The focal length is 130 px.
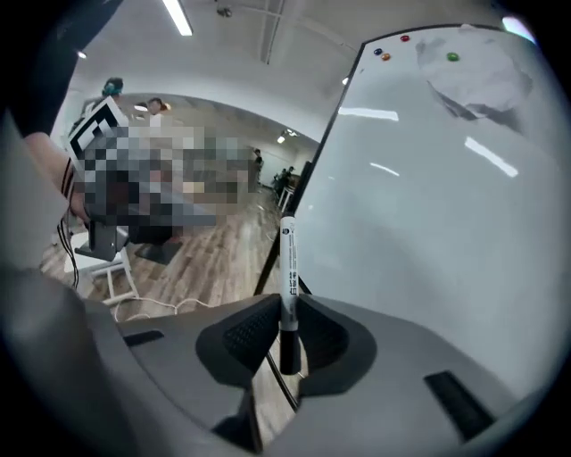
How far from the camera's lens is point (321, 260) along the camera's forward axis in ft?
1.028

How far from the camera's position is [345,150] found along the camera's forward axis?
28.8 centimetres

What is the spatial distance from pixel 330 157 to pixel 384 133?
0.484 feet

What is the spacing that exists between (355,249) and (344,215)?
0.249ft

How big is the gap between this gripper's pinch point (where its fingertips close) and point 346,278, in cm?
19.9

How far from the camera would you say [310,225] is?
1.180 ft

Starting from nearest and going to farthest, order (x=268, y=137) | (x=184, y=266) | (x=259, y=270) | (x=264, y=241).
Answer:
(x=184, y=266) < (x=259, y=270) < (x=264, y=241) < (x=268, y=137)

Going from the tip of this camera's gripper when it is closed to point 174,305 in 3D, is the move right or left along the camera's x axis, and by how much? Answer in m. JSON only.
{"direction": "left", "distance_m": 0.835}

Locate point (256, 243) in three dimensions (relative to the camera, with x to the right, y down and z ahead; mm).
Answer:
(-472, 215, 1964)

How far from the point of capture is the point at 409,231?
0.564ft

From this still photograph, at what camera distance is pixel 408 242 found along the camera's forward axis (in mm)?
171

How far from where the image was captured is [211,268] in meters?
1.224

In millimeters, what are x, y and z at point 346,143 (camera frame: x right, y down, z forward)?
(144, -212, 287)

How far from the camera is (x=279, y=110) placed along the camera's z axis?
2195 millimetres

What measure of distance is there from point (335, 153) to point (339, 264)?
0.276m

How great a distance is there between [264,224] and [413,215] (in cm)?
255.2

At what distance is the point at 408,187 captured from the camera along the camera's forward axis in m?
0.176

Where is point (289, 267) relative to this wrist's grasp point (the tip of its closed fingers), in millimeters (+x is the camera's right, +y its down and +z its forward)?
(8, -19, 11)

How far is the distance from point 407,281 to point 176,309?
4.114ft

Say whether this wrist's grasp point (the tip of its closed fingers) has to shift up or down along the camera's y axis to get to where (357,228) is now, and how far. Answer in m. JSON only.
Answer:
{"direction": "up", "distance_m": 0.054}

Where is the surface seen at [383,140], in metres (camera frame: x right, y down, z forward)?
(0.192, -0.178, 0.211)

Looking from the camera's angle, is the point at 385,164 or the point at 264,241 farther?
the point at 264,241

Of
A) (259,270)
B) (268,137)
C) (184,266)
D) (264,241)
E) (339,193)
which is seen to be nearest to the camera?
(339,193)

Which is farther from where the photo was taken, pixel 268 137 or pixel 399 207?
pixel 268 137

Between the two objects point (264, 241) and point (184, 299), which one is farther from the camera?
point (264, 241)

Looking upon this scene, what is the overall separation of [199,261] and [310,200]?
1.360 meters

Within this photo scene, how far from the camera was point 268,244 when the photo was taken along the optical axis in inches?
81.28
